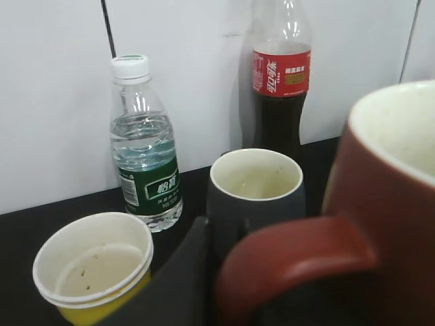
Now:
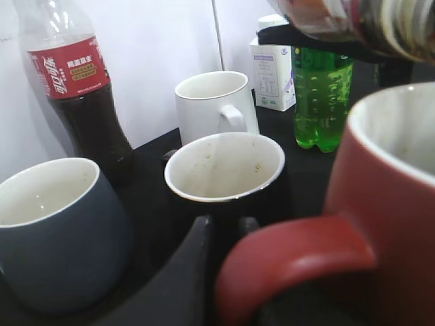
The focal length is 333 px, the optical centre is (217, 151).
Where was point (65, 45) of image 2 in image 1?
[289, 54]
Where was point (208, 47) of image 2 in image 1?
[392, 67]
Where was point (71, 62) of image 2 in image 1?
[289, 69]
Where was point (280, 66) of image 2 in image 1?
out of view
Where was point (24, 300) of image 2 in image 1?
[219, 253]
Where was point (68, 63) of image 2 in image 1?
[287, 69]
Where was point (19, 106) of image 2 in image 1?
[225, 91]
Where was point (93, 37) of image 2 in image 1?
[310, 50]
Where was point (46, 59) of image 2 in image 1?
[270, 62]
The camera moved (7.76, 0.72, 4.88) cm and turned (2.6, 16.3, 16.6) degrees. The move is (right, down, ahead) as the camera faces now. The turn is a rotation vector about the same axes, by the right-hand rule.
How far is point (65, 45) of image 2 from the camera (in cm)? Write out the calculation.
Same point in image 1: (289, 54)
Lens distortion: small
Without the rotation = (289, 54) rotated by (-2.6, -16.3, -16.6) degrees = (166, 68)
Shift in x = 166 − 65 = 101 px
Pixels from centre = 166 − 217 = -51 px
Depth = (focal length × move right − pixels from centre × move ahead) ÷ shift = (333 × 7.76 − (-51) × 4.88) ÷ 101 = (2584.08 − (-248.88)) ÷ 101 = 2832.96 ÷ 101 = 28.0 cm
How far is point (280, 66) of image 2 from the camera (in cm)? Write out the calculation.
Same point in image 1: out of view, so can't triangulate
Depth ≈ 43.5 cm
